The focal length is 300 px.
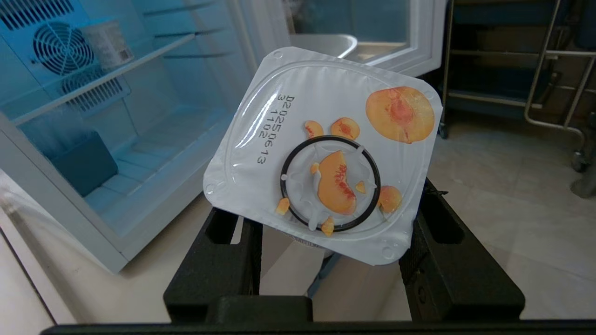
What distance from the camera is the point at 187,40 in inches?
20.14

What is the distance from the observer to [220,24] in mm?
481

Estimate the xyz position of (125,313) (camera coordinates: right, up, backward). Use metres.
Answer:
(-0.200, -0.168, -0.350)

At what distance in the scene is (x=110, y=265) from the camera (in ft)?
1.26

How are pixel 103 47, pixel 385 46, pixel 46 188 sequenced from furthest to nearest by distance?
1. pixel 385 46
2. pixel 103 47
3. pixel 46 188

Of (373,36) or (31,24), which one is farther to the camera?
(373,36)

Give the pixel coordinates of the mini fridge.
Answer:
[70, 204]

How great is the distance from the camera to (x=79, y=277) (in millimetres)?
400

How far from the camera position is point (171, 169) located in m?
0.47

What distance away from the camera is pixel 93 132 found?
47.3 cm

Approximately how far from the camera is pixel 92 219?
35.7 cm

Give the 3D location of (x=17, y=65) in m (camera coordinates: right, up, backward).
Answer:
(-0.404, 0.149, -0.437)

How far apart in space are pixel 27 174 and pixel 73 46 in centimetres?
29.2

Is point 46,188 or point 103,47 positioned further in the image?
point 103,47

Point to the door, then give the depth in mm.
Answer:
[425, 36], 593 mm

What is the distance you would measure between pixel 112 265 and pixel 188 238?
9.6 cm

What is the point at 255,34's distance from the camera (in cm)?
46.7

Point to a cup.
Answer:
[321, 139]

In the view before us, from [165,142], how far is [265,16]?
27.5cm

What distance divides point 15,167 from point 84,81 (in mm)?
273
